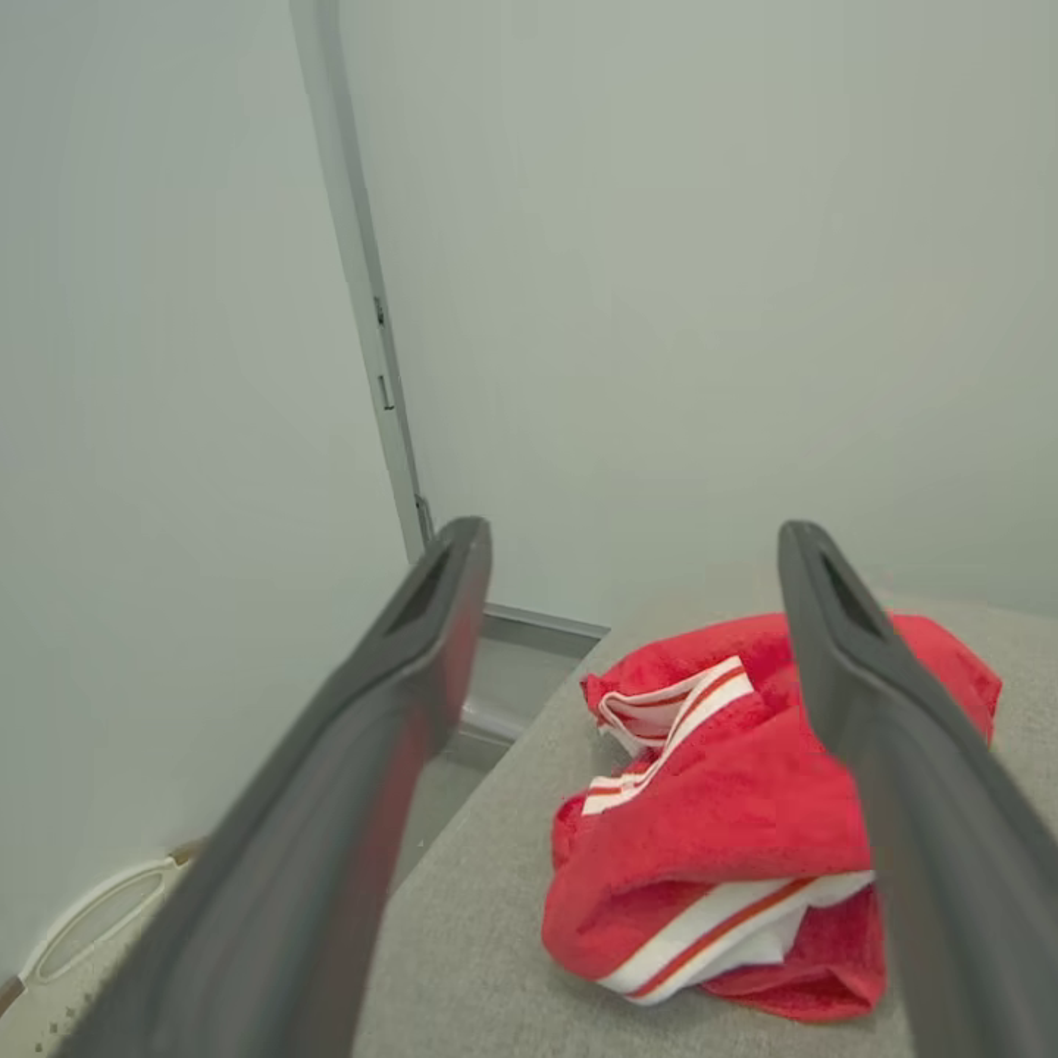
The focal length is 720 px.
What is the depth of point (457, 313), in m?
0.853
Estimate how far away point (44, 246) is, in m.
0.429
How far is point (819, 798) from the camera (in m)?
0.223
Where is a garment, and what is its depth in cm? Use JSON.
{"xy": [720, 825], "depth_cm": 22.5}
